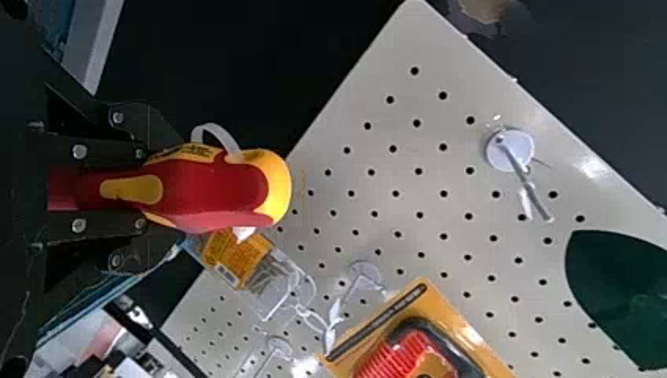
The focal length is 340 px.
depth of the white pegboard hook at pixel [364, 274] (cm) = 34.4
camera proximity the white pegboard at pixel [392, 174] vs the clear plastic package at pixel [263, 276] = clear plastic package
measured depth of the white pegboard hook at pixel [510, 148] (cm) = 26.0
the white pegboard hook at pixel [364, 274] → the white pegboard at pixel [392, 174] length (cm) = 11.1
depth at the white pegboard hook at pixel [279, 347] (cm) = 42.1
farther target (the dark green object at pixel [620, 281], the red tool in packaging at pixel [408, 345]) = red tool in packaging
